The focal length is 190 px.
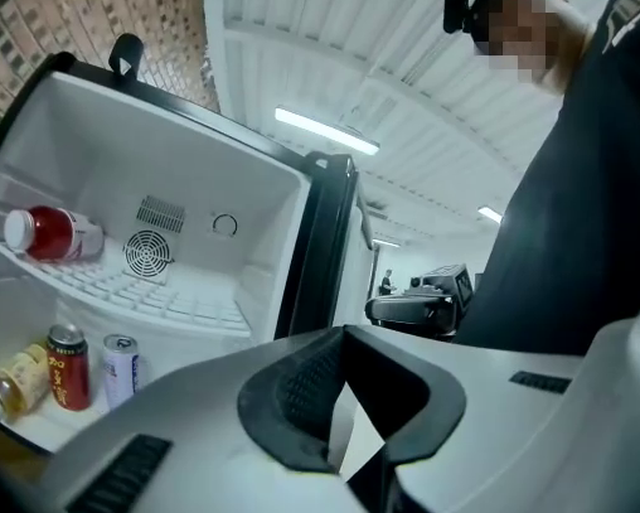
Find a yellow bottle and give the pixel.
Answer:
(17, 378)

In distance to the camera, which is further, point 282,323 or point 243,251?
point 243,251

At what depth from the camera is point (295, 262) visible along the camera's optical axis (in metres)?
0.22

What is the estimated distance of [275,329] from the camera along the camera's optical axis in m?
0.22

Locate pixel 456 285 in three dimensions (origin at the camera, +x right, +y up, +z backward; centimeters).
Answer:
(20.7, -5.0, -25.1)

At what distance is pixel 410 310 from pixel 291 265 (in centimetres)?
16.8

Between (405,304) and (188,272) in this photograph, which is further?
(188,272)

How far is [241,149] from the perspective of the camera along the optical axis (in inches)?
7.44

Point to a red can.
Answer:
(68, 366)

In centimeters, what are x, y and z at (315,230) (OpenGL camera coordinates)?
(-0.5, 3.0, -21.7)

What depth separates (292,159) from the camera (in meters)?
0.22

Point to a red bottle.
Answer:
(52, 233)

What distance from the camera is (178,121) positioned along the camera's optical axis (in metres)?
0.15

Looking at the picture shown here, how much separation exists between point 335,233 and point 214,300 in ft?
1.02

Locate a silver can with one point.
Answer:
[121, 363]

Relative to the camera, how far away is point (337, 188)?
8.33 inches

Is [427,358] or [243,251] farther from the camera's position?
[243,251]

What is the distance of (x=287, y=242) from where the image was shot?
0.713 feet

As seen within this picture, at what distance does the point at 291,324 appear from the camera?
215 millimetres

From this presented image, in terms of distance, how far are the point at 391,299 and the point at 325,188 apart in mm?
170

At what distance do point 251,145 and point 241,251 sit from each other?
10.07 inches
